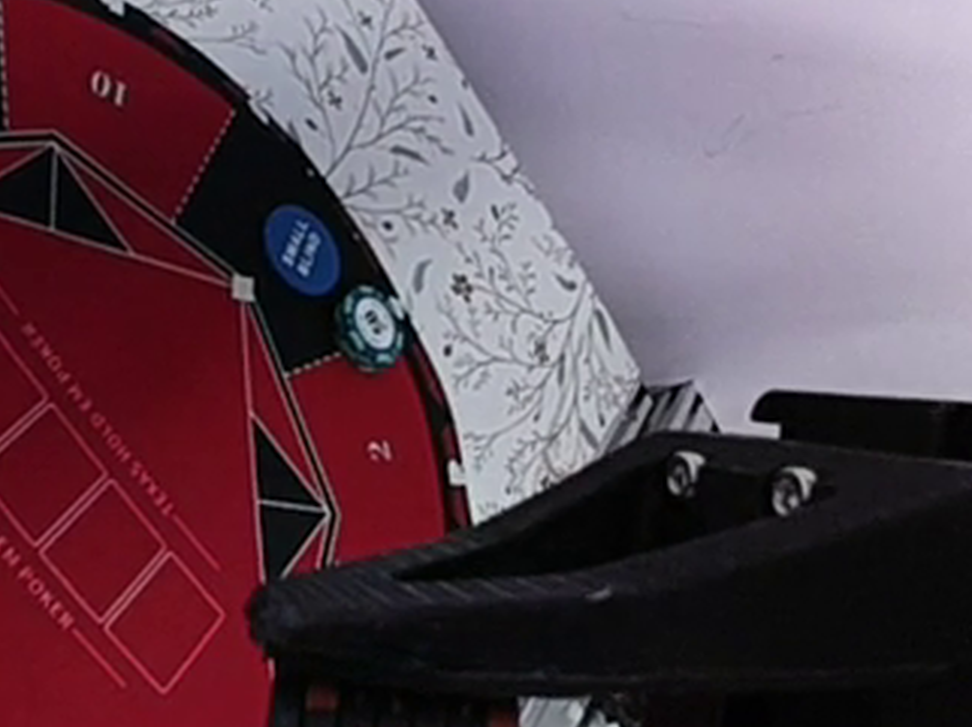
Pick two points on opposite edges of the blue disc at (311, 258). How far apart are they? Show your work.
Real size: about 4.9 cm
Opposite edges: (269, 216), (337, 284)
Size in pixels = sqrt((337 - 269)^2 + (284 - 216)^2) = 96 px
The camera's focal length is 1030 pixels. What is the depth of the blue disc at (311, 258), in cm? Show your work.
Distance = focal length * real size / size in pixels = 1030 * 4.9 / 96 = 52.6 cm
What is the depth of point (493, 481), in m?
0.563
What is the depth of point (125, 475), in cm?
38.9
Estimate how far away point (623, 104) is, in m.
0.720
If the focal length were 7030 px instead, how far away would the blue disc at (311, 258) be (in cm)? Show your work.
Distance = focal length * real size / size in pixels = 7030 * 4.9 / 96 = 358.8 cm
